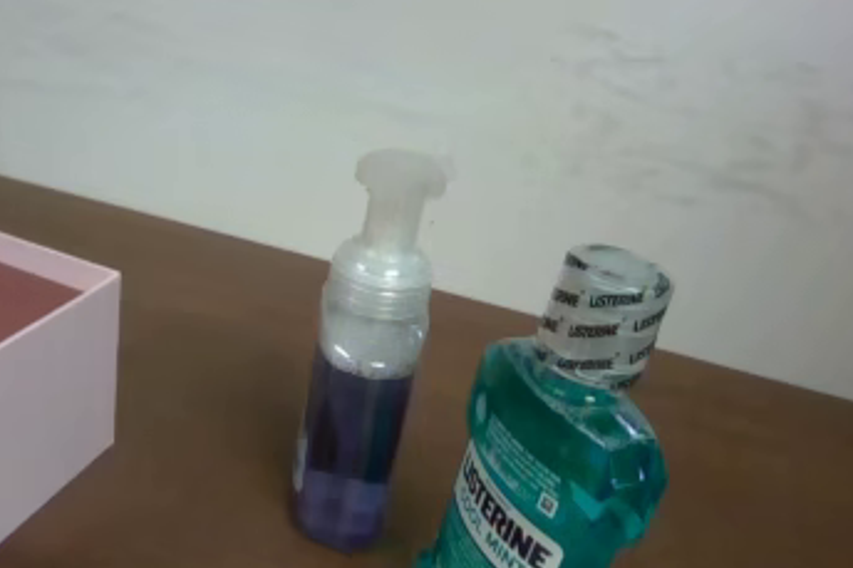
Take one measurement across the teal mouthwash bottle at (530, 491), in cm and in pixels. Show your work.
Real size ≈ 6.2 cm
Edge pixels: (462, 470), (647, 528)
Size in pixels = √((647 − 462)² + (528 − 470)²) = 194 px
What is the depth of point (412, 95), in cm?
57.3
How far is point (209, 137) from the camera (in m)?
0.62
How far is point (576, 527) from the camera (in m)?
0.23
